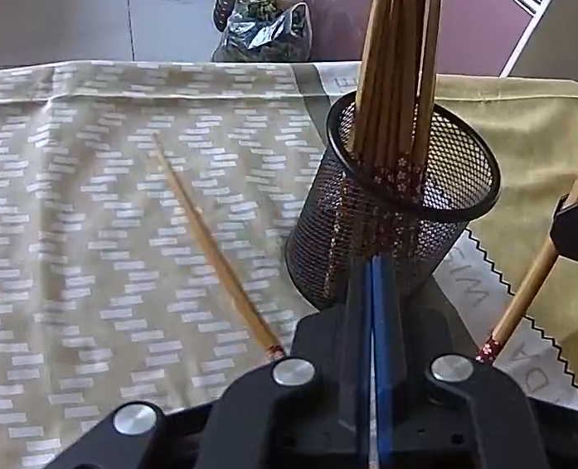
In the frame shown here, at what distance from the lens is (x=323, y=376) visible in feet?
0.29

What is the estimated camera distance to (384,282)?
0.361 ft

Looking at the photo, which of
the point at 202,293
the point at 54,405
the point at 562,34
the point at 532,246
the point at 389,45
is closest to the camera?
the point at 54,405

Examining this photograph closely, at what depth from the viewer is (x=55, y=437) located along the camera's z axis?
0.646 ft

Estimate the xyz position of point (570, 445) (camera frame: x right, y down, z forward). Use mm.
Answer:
(44, 37, 70)

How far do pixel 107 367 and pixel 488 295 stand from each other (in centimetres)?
22.9

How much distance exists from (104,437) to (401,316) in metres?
0.06

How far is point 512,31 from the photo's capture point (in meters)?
0.74

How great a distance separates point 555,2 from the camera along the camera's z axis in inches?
25.72

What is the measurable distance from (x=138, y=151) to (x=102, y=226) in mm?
66

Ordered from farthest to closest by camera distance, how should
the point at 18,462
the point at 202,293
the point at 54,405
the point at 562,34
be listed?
the point at 562,34 → the point at 202,293 → the point at 54,405 → the point at 18,462

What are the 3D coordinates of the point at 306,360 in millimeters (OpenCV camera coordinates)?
(3, 23, 90)

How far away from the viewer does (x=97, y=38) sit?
5.173ft

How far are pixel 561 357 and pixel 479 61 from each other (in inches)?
27.12

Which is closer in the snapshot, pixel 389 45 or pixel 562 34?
pixel 389 45

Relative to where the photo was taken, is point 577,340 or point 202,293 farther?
point 577,340

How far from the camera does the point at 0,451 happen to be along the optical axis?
18.3cm

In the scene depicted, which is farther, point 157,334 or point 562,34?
point 562,34

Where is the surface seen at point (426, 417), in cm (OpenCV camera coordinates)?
(2.2, 3.1, 7.9)

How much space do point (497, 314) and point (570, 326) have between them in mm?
57

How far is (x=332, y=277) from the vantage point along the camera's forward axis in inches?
10.27

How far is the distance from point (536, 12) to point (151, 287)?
2.378ft

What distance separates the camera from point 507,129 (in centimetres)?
43.5
